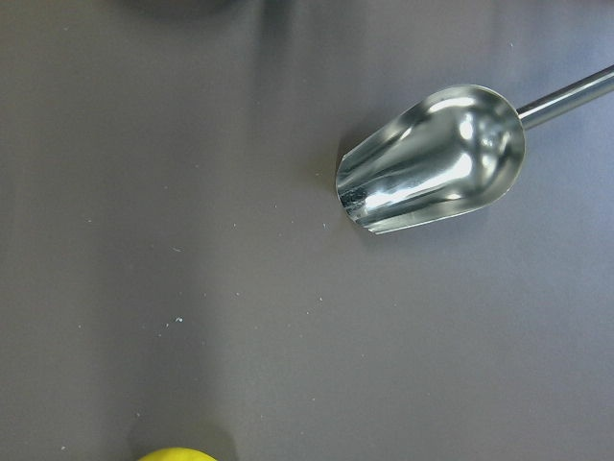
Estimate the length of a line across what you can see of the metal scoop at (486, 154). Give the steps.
Actual span ≈ 9.3 cm
Endpoints: (453, 87), (505, 191)
Span in the image = √((505 - 453)² + (191 - 87)²) = 116 px
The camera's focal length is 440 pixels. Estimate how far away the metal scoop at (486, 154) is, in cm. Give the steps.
Depth = focal length · actual span / span in the image = 440 · 9.3 / 116 = 35.3 cm
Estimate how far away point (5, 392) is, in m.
0.358
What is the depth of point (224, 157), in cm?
36.7
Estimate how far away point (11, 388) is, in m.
0.358
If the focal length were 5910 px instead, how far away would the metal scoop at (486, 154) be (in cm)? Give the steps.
Depth = focal length · actual span / span in the image = 5910 · 9.3 / 116 = 473.8 cm
